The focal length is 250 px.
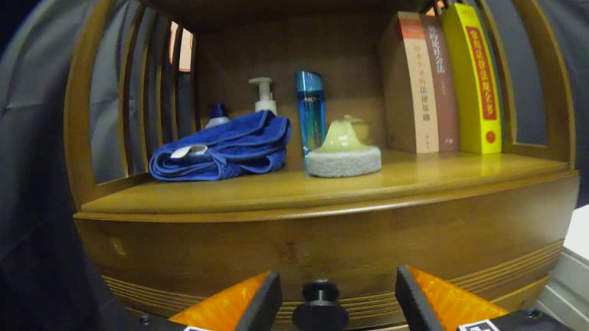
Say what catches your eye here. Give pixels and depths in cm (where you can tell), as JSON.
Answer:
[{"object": "dark round knob", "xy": [320, 307]}, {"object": "pale sponge brush", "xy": [343, 154], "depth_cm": 23.7}, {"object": "pump bottle", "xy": [263, 95], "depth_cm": 51.2}, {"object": "small blue-capped bottle", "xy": [217, 114], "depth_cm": 52.0}, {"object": "tall blue bottle", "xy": [310, 108], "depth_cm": 48.2}, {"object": "wooden countertop", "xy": [432, 175]}]

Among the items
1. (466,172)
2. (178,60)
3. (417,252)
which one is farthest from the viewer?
(178,60)

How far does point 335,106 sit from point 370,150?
0.314 metres

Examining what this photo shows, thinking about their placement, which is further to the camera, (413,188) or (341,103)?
(341,103)

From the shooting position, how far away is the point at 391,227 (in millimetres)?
162

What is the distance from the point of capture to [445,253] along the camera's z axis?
6.25 inches

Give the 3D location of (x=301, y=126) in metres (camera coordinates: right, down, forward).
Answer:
(0.013, -0.090, 0.503)

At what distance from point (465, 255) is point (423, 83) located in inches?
11.84

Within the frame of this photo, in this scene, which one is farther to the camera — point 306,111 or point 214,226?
point 306,111

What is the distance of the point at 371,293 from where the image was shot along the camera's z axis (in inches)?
6.58

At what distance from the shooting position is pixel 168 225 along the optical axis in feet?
0.595

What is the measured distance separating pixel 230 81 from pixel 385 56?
0.347 meters

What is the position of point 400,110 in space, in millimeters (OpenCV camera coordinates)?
(185, -115, 410)

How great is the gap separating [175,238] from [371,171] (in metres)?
0.195

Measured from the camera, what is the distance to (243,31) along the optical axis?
1.734 feet

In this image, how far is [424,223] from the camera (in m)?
0.159

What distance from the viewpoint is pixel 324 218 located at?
6.55 inches

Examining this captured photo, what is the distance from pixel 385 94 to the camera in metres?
0.485
